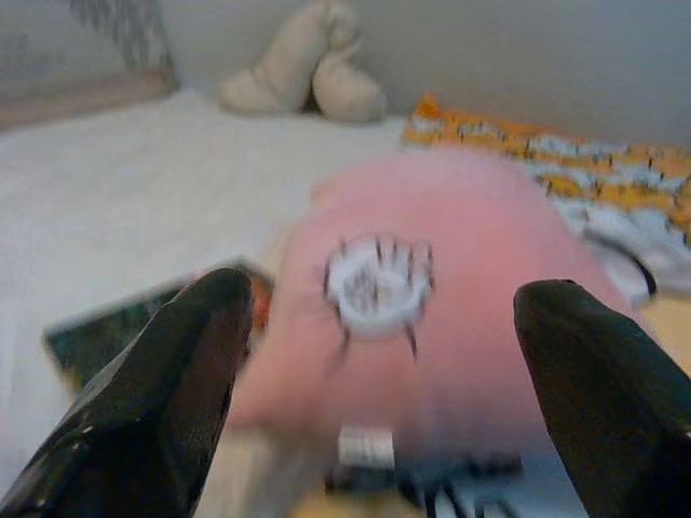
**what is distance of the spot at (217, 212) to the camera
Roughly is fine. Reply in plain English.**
From where the picture was taken, the spot at (217, 212) is about 64cm away.

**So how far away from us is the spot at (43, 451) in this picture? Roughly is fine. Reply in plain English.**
The depth at the spot at (43, 451) is 6cm.

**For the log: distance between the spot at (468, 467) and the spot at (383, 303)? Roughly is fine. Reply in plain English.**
The actual distance between the spot at (468, 467) and the spot at (383, 303) is close to 12cm.

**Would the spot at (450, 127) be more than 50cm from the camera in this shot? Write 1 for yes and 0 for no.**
1

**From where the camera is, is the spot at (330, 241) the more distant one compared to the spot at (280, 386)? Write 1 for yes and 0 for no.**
1

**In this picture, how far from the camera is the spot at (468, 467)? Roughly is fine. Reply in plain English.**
In camera coordinates, the spot at (468, 467) has a depth of 27cm.

